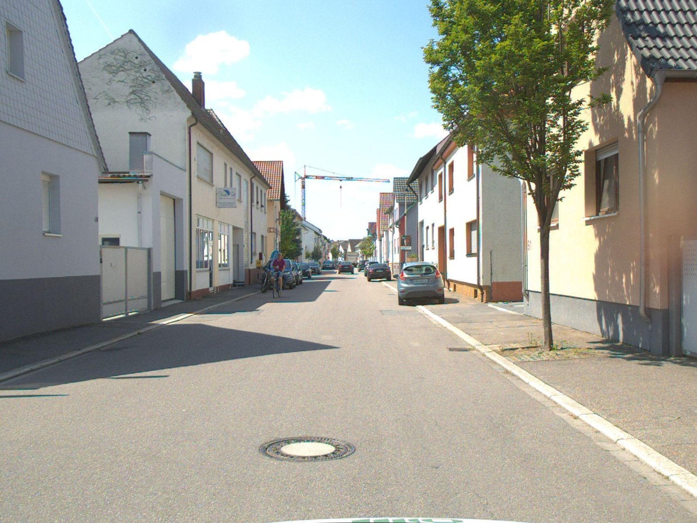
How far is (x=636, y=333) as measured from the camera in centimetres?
1171

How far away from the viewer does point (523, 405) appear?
7.68 metres

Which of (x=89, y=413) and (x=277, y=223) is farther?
(x=277, y=223)

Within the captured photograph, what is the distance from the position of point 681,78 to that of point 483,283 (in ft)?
45.3

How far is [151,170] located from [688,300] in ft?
56.0

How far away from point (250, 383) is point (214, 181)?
25.6 m

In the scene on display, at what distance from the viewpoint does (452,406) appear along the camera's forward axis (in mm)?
7573

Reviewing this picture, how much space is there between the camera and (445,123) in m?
13.1

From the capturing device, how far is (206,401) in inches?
306

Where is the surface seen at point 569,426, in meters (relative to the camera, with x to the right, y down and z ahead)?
(2.09, 1.49, 6.60)

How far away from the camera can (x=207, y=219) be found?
104 feet

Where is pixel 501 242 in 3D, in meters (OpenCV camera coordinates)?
(5.27, -0.62, 24.04)

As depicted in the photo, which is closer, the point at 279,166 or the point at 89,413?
the point at 89,413

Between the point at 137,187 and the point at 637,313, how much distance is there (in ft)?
53.2

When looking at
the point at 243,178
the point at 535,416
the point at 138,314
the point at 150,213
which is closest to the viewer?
the point at 535,416

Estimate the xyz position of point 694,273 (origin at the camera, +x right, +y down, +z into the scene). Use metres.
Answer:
(5.15, 0.17, 10.32)

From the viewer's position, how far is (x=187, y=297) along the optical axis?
27.4m

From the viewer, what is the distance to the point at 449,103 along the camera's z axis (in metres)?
11.7

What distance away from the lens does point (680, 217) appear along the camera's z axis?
10742 mm

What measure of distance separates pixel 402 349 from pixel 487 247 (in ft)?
40.5

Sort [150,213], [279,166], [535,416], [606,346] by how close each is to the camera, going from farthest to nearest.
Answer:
1. [279,166]
2. [150,213]
3. [606,346]
4. [535,416]

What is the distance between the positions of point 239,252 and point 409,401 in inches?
1404

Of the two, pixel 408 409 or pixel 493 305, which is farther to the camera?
pixel 493 305
